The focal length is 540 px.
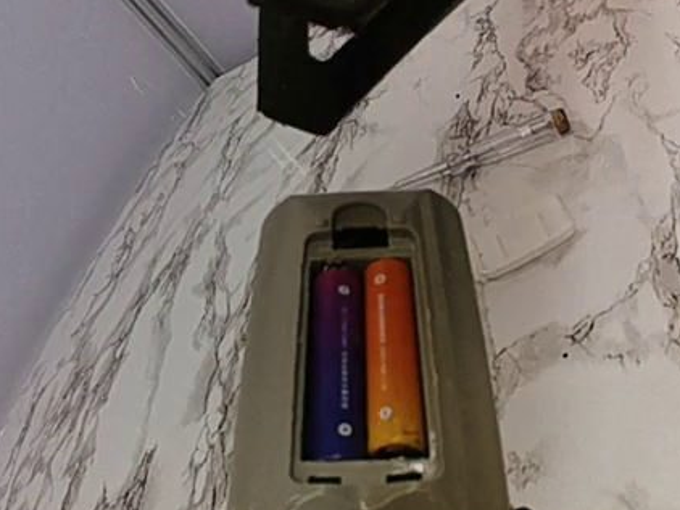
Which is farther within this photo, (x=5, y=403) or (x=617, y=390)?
(x=5, y=403)

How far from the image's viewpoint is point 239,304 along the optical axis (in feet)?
1.194

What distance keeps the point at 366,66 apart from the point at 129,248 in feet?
1.704

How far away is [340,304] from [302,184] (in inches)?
12.45

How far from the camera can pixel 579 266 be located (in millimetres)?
221

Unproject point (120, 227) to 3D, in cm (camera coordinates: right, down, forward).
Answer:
(-27.1, -3.4, 63.5)

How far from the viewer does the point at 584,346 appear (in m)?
0.197

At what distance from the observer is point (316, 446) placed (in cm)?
8.8

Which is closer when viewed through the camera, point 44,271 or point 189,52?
point 44,271

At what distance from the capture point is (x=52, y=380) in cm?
49.3

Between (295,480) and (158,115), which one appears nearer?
(295,480)

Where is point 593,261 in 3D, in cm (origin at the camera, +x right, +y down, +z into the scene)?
(10.9, 0.3, 21.8)

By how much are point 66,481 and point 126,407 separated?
84 mm

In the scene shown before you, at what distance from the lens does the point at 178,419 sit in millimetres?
326

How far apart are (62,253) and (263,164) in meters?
0.332

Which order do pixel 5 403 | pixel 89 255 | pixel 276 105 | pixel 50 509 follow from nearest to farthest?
pixel 276 105 → pixel 50 509 → pixel 5 403 → pixel 89 255

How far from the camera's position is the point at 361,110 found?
43.7cm

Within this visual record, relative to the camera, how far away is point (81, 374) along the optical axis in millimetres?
457

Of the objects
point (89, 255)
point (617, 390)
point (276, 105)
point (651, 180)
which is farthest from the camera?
point (89, 255)

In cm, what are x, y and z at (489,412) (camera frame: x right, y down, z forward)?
(2.6, 2.8, 9.1)

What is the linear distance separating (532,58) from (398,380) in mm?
315

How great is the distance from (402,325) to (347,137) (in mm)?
336

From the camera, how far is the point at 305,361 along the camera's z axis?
100 mm
